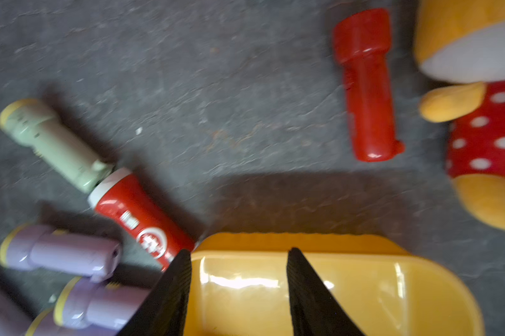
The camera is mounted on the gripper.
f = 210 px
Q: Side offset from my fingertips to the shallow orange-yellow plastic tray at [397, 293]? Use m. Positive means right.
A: 0.161
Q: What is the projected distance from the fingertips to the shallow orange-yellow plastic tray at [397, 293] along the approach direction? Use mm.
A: 68
